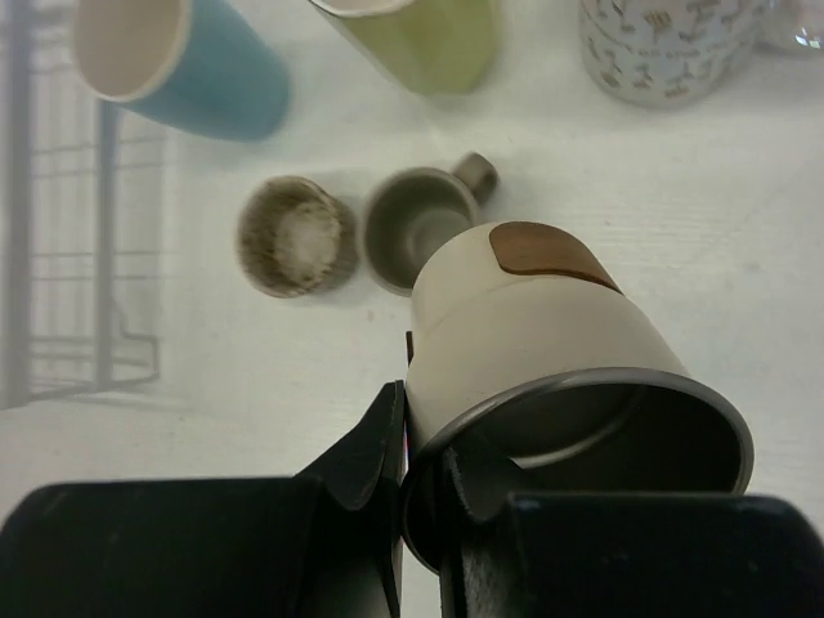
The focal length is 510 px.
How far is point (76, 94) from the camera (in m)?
0.41
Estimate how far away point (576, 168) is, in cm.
28.4
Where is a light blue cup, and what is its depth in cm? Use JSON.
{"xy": [184, 63], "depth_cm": 25.1}
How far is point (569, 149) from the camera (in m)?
0.28
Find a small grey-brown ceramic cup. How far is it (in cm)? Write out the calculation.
Location: (421, 206)
Edges: (368, 268), (477, 155)
Apparent size = √((477 − 368)² + (268 − 155)²) = 157 px
Actual size ≈ 8.1 cm
Distance = focal length × actual size / apparent size = 510 × 8.1 / 157 = 26.3 cm
